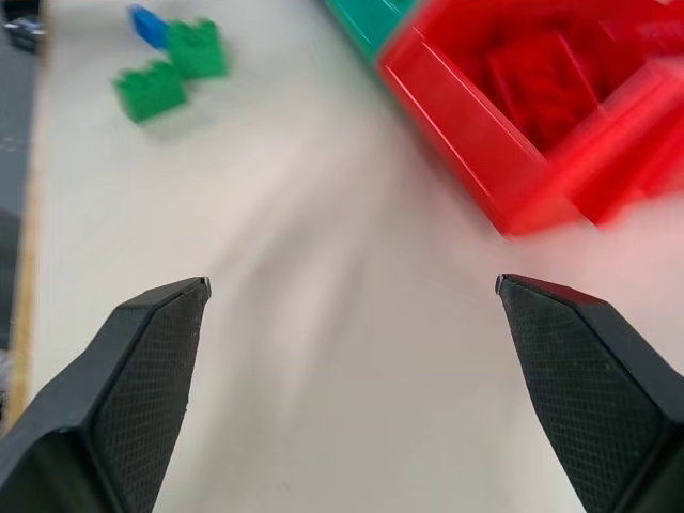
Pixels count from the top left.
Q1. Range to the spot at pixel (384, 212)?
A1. 193 mm

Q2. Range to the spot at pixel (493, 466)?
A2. 124 mm

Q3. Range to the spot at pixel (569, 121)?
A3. 174 mm

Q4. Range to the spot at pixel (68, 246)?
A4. 176 mm

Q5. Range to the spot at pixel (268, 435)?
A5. 134 mm

